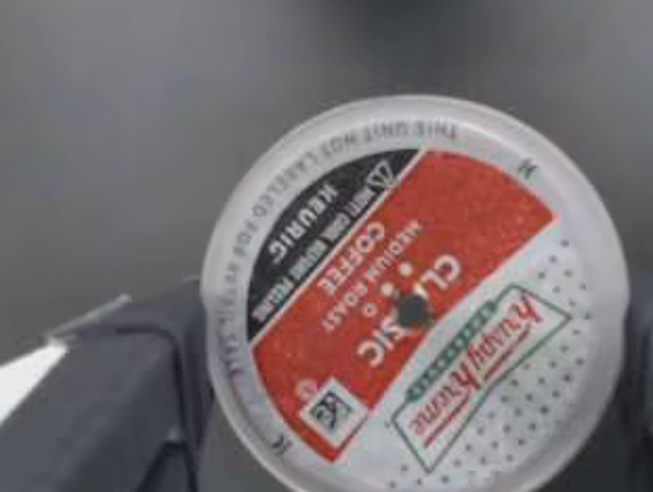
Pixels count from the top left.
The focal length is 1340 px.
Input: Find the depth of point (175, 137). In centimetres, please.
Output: Point (175, 137) sits 50.6 centimetres from the camera.
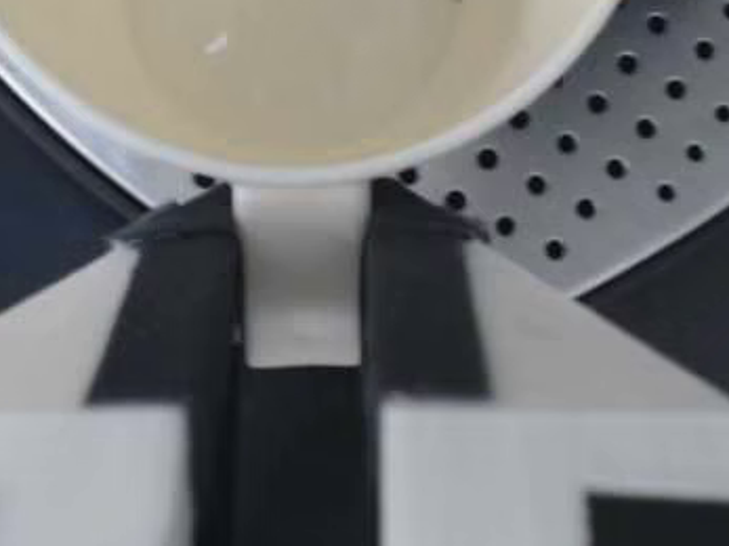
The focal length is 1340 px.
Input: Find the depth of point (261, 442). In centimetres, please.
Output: Point (261, 442) sits 25.9 centimetres from the camera.
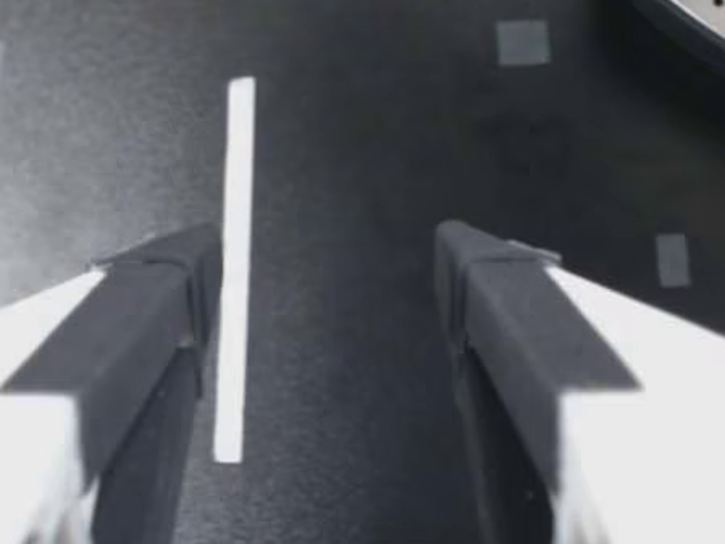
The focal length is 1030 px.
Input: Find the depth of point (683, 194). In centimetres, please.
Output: Point (683, 194) sits 37.7 centimetres from the camera.
